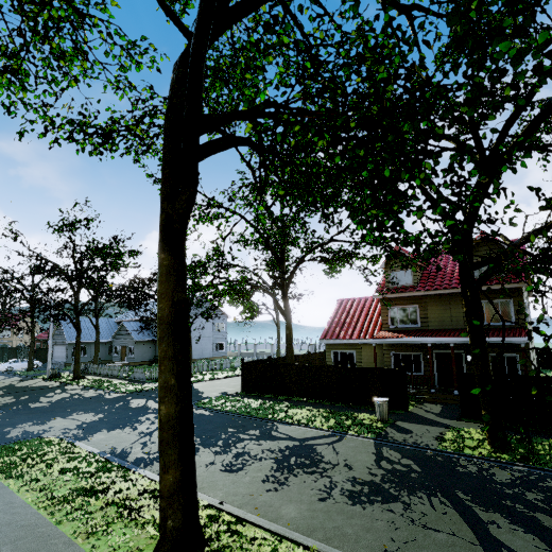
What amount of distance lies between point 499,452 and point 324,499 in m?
6.81

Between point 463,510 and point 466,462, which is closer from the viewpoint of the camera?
point 463,510

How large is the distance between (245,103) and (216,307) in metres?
23.8

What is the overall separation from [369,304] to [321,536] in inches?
842

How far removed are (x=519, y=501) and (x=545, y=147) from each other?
1103 centimetres

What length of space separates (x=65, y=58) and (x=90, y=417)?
16725 millimetres

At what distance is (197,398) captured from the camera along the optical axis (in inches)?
873

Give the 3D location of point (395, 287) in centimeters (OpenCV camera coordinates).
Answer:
(805, 78, 2270)

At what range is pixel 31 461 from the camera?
37.6 feet

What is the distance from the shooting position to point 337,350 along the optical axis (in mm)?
25884

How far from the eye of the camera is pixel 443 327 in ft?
67.7

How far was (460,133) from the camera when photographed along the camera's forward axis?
16.6 meters

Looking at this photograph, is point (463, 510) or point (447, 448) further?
point (447, 448)

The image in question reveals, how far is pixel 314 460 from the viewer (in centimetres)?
1108

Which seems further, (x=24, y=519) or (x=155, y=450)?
(x=155, y=450)

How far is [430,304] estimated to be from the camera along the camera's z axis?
21262mm

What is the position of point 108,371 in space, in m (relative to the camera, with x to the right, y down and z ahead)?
(-18.87, 10.81, 38.37)

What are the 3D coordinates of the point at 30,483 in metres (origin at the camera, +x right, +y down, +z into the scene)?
(-7.06, 5.99, 9.70)

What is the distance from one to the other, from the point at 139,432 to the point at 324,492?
31.0ft

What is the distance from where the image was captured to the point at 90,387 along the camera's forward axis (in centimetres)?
2802

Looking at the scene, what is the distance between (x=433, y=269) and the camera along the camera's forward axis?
74.7 ft

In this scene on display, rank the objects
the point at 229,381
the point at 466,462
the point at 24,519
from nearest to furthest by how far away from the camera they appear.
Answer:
1. the point at 24,519
2. the point at 466,462
3. the point at 229,381

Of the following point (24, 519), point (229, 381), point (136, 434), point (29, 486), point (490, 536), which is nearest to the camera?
point (490, 536)
